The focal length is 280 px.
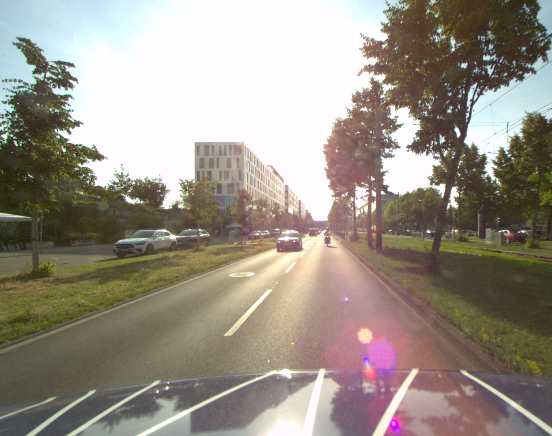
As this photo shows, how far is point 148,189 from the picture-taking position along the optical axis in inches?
1842

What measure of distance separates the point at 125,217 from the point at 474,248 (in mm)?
38891

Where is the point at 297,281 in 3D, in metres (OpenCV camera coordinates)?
(0.75, 2.08, 8.91)

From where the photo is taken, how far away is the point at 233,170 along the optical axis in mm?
78346

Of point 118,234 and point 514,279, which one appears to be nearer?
point 514,279

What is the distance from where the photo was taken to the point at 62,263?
16448mm

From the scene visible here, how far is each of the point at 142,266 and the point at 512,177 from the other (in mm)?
22203

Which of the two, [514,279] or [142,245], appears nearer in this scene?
[514,279]

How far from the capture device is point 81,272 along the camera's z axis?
11.6 meters

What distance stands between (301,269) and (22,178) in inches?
356

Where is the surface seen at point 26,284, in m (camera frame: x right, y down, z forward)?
(-7.00, 1.94, 9.19)

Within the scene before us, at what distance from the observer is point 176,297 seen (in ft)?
25.0

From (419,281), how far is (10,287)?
11207mm

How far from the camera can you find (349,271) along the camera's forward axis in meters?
10.4

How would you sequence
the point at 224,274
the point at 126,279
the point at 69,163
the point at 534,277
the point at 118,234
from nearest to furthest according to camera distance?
the point at 534,277 < the point at 69,163 < the point at 126,279 < the point at 224,274 < the point at 118,234

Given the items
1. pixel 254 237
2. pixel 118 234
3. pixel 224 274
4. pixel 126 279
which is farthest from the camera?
pixel 254 237

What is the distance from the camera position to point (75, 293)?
26.5ft

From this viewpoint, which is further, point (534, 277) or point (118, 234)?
point (118, 234)

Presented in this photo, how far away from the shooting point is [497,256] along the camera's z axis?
11.9 m

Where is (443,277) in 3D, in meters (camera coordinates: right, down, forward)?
(4.93, 1.75, 7.27)

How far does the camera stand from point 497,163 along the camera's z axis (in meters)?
17.7

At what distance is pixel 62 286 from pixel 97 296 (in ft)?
7.13

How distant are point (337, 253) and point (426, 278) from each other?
1023cm
